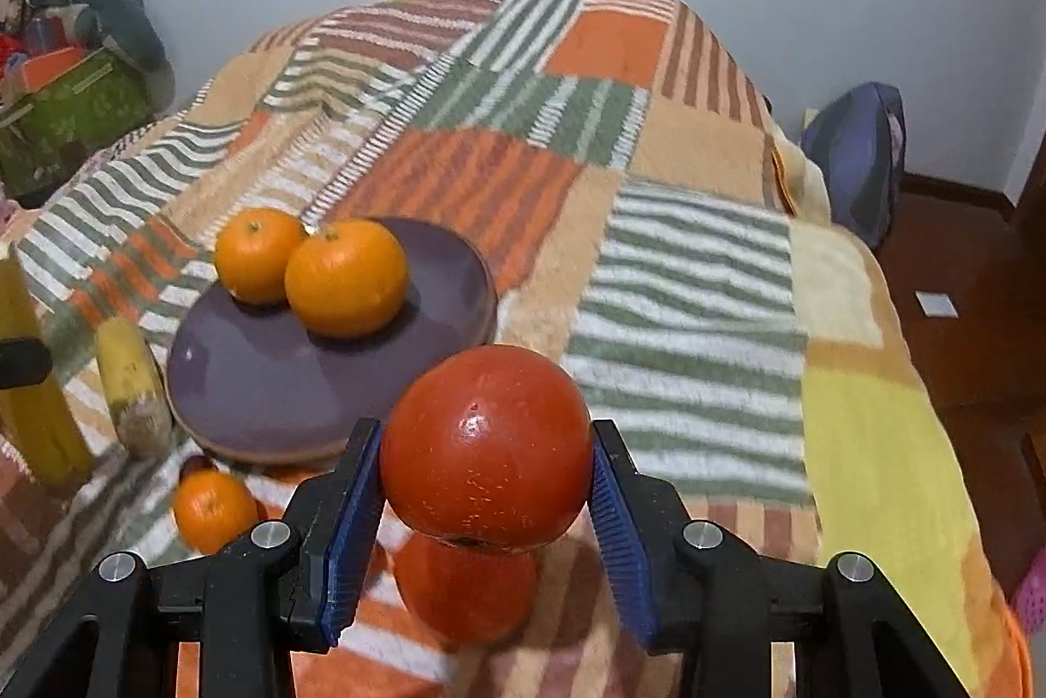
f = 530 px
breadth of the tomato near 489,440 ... 4.2 centimetres
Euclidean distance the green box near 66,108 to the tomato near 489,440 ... 165.6 centimetres
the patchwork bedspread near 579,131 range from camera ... 43.1 centimetres
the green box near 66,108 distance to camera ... 108.5 centimetres
